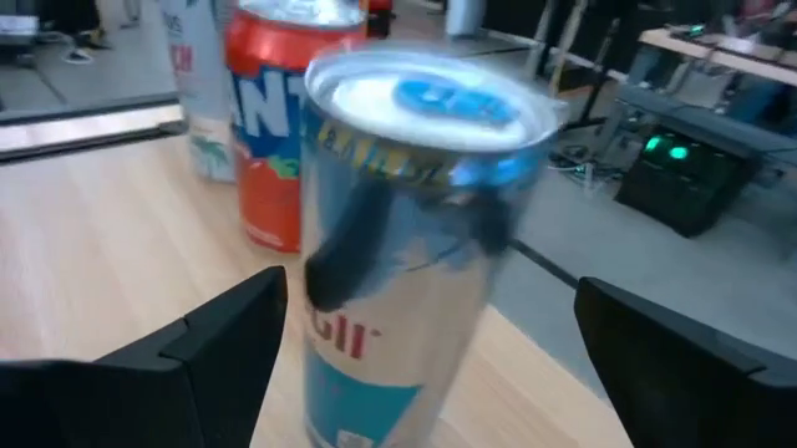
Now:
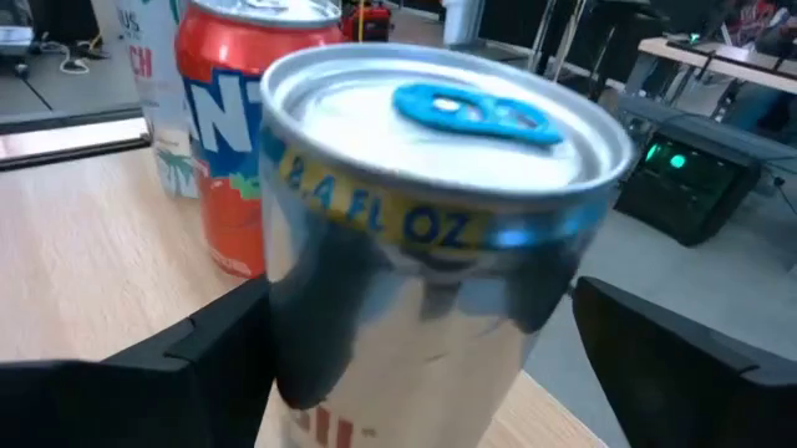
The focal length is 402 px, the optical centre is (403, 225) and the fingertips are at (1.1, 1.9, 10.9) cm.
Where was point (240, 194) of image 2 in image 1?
[277, 174]
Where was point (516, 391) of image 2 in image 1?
[498, 329]
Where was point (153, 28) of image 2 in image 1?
[194, 28]
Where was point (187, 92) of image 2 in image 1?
[234, 85]
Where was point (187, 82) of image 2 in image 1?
[235, 77]
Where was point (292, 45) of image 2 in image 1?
[323, 45]
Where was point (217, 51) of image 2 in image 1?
[261, 50]
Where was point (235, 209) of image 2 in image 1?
[272, 187]
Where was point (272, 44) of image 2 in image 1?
[307, 44]
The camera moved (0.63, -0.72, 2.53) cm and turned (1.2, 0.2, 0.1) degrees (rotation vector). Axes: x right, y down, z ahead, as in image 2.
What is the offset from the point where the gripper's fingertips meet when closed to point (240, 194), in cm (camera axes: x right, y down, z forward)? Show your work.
Same point in image 1: (277, 174)
Lens distortion: small
Corrected for the turn = (277, 174) rotated by (-1.2, -0.2, -0.1) degrees = (276, 183)
Disparity in x = 276 - 240 = 36 px
Pixels from centre = 276 - 403 = -127 px
Depth = (focal length × move right - pixels from centre × move ahead) / disparity = (402 × 0.63 - (-127) × 2.53) / 36 = (253.26 - (-321.31)) / 36 = 574.57 / 36 = 16.0 cm
Right of the camera = (x - centre x) × depth / focal length = (240 - 403) × 16.0 / 402 = -6.5 cm
Down from the camera = (y - centre y) × depth / focal length = (194 - 225) × 16.0 / 402 = -1.2 cm
Offset = (right, down, depth) - fingertips = (-6.5, -1.2, 16.0) - (1.1, 1.9, 10.9) = (-7.6, -3.1, 5.1) cm
Between the fingers? no
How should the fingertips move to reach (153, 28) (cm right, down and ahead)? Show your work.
Same point in image 1: (194, 28)
Lens distortion: small
Corrected for the turn = (194, 28) rotated by (-1.2, -0.2, -0.1) degrees = (194, 38)
Disparity in x = 194 - 153 = 41 px
Pixels from centre = 194 - 403 = -209 px
Depth = (focal length × move right - pixels from centre × move ahead) / disparity = (402 × 0.63 - (-209) × 2.53) / 41 = (253.26 - (-528.77)) / 41 = 782.03 / 41 = 19.1 cm
Right of the camera ≈ -12.0 cm
Down from the camera ≈ -9.5 cm
Offset = (right, down, depth) - fingertips = (-12.0, -9.5, 19.1) - (1.1, 1.9, 10.9) = (-13.1, -11.4, 8.2) cm
Between the fingers? no
